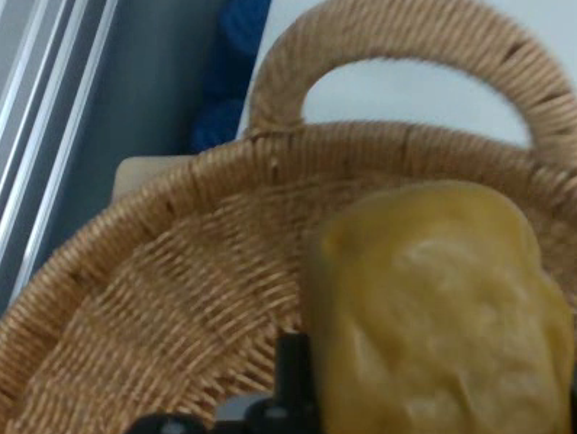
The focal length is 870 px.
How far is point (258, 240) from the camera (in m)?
0.32
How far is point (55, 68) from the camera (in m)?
0.45
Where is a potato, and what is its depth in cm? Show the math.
Position in the image: (438, 322)
Edge pixels: (312, 347), (573, 347)
Apparent span = 573 - 312 = 261 px
Real span ~ 4.4 cm
Depth = focal length * real span / apparent span = 870 * 4.4 / 261 = 14.7 cm
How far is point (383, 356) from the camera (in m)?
0.14
